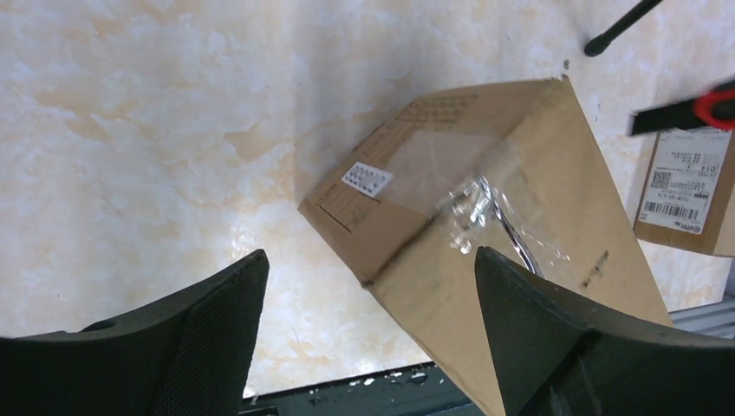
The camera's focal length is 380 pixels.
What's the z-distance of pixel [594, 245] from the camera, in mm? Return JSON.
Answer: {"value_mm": 220}
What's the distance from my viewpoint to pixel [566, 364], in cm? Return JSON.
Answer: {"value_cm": 8.0}
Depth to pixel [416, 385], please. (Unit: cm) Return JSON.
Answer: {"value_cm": 43.0}
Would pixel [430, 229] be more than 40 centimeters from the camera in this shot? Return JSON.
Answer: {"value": false}
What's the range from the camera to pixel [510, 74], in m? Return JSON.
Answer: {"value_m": 0.393}
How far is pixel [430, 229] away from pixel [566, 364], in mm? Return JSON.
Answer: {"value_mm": 97}
